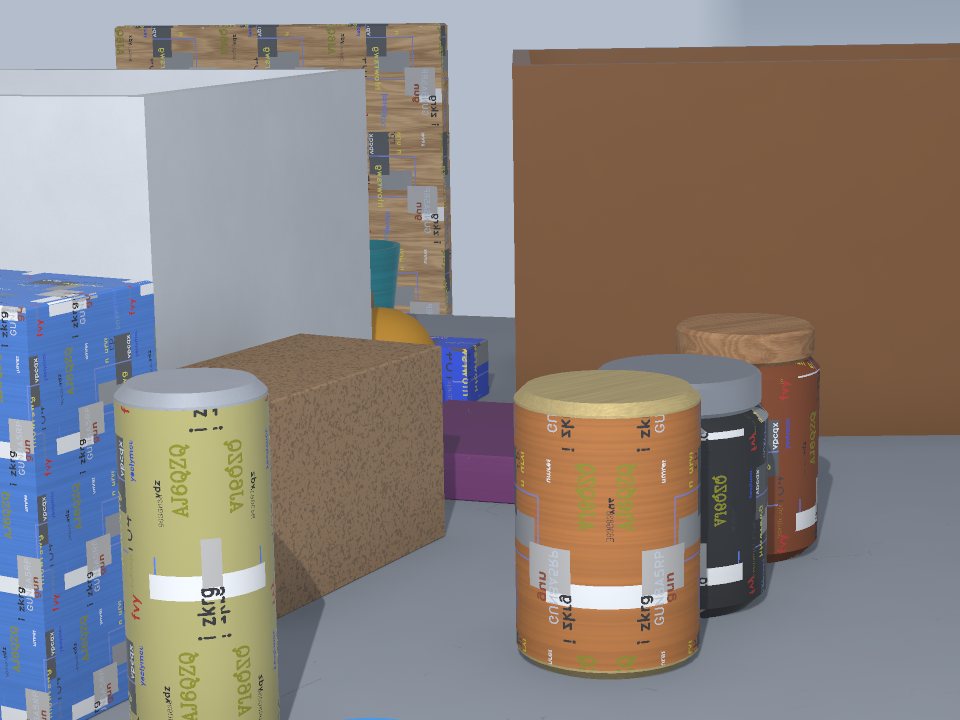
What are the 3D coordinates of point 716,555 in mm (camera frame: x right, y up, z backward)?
(100, -82, -830)

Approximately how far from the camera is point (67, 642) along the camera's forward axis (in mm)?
721

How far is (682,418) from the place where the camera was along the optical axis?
757mm

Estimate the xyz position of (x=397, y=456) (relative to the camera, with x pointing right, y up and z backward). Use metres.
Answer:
(-0.039, -0.045, -0.924)

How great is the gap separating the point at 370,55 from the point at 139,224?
258.0cm

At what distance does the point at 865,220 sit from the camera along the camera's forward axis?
1143mm

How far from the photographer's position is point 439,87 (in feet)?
11.141

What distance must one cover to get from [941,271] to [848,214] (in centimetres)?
6.4

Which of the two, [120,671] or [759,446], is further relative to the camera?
[759,446]

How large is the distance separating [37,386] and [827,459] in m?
0.547

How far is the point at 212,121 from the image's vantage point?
93.8cm

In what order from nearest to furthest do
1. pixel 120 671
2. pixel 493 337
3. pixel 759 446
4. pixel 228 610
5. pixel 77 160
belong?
pixel 228 610, pixel 120 671, pixel 759 446, pixel 77 160, pixel 493 337

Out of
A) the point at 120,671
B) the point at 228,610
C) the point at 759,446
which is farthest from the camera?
the point at 759,446

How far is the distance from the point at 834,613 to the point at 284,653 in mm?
235

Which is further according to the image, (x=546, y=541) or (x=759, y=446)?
(x=759, y=446)

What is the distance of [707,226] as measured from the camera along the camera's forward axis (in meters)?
1.146

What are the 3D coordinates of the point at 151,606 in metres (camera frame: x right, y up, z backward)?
(-0.112, -0.084, -0.674)

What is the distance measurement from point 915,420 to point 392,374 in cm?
39.1

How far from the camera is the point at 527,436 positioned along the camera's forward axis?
0.765m

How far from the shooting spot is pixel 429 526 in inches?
37.61

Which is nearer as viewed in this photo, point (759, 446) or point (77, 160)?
point (759, 446)

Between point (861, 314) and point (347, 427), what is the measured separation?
39.5cm

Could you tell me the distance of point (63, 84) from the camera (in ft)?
3.827
